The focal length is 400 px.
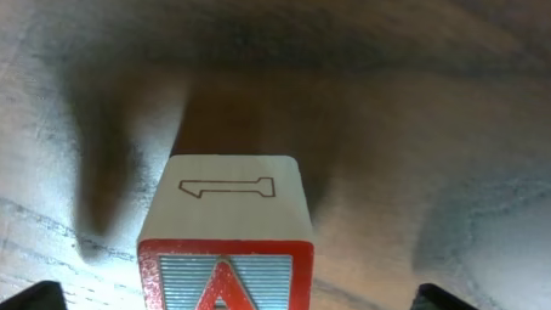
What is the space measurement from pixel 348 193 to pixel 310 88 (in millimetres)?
28

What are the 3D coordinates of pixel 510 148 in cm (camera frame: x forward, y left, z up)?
(9.3, -5.2, 0.1)

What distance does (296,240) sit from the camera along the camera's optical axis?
6.4cm

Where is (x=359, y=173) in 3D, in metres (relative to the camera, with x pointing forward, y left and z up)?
(0.093, -0.019, -0.004)

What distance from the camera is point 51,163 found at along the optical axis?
0.283ft

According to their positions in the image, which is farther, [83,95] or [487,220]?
[487,220]

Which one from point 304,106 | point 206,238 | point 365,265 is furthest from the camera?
point 365,265

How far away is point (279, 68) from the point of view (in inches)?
3.16

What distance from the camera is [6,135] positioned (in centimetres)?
8.2

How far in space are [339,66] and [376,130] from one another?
0.67 inches

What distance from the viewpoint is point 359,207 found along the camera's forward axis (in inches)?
3.85

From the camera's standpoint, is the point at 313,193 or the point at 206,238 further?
the point at 313,193

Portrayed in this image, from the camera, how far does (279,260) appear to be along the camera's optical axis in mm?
65

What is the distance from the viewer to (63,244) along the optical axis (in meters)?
0.097

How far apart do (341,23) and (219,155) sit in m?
0.037

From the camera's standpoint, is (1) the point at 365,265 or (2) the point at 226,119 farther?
(1) the point at 365,265

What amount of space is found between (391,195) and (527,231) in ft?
0.123

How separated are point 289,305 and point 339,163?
0.115 feet

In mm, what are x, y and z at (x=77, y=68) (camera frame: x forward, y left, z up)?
(77, 41, 18)

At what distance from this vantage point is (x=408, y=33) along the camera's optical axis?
0.079 meters

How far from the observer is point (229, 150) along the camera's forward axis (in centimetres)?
8.8

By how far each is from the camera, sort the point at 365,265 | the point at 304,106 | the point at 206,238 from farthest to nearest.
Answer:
the point at 365,265, the point at 304,106, the point at 206,238

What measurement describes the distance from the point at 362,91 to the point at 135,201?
58 mm
